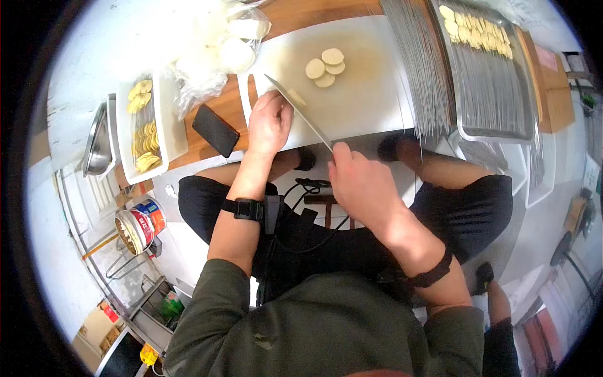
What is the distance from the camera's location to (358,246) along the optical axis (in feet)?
1.117

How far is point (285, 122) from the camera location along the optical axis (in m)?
0.325

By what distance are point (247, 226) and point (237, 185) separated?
0.075 metres

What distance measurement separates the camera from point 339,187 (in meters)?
0.259

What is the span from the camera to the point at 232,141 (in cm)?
42.6

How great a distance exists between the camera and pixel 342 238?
14.03 inches

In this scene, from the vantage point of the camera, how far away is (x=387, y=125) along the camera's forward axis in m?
0.361

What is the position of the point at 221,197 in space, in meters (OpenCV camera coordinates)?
(-0.190, 0.014, 0.325)

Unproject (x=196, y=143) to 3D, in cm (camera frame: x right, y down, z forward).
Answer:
(-35.2, -12.8, 44.4)

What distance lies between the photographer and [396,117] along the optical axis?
0.353 meters

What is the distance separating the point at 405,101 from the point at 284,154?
0.391 m

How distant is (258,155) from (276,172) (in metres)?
0.278

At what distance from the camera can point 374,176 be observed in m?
0.250

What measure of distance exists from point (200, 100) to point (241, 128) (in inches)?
6.10

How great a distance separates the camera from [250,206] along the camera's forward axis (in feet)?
1.021

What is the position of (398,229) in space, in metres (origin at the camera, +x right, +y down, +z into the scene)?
(0.101, 0.053, 0.238)
